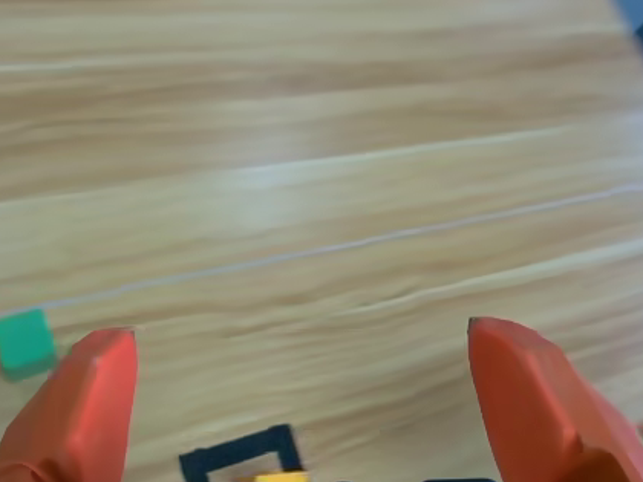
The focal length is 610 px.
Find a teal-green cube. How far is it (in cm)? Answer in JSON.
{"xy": [20, 335], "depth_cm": 45.8}
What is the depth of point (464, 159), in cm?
69.2
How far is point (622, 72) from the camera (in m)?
0.825
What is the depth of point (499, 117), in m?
0.732
